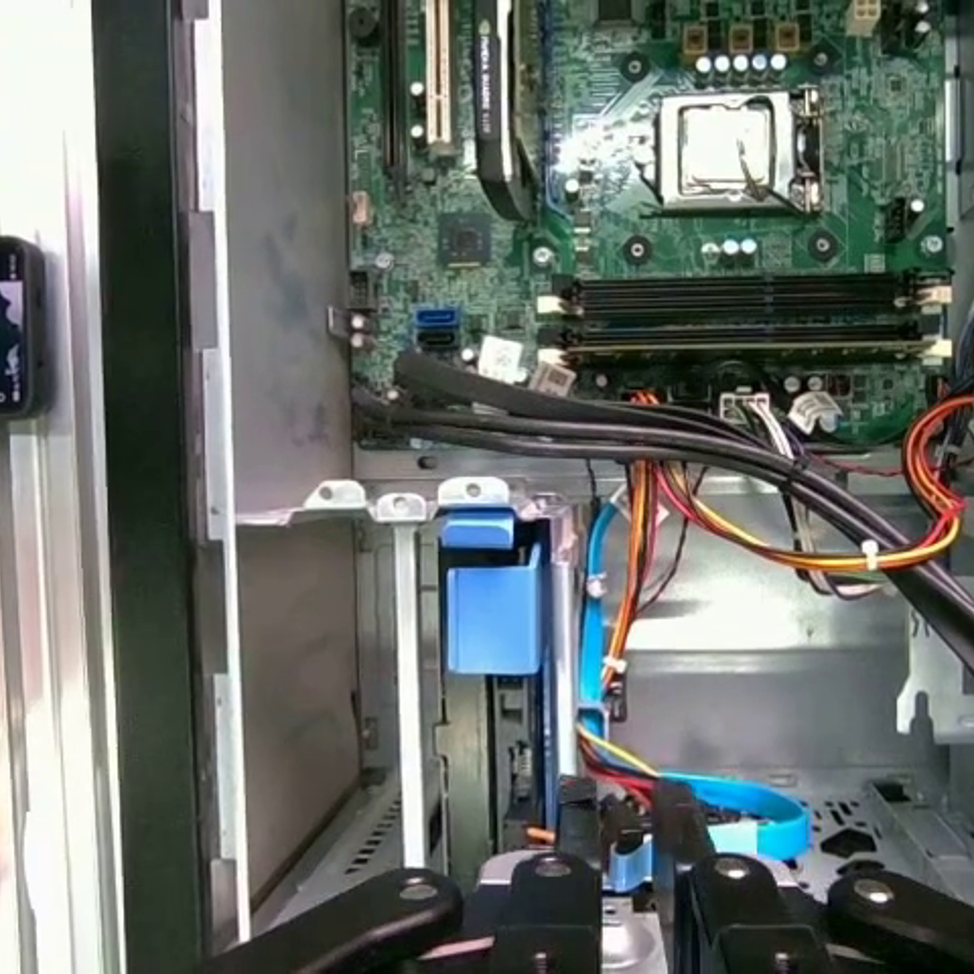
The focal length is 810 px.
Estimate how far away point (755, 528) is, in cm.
34.4
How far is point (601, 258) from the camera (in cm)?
32.7
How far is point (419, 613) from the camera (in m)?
0.20
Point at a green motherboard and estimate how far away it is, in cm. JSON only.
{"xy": [715, 147], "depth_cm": 31.7}
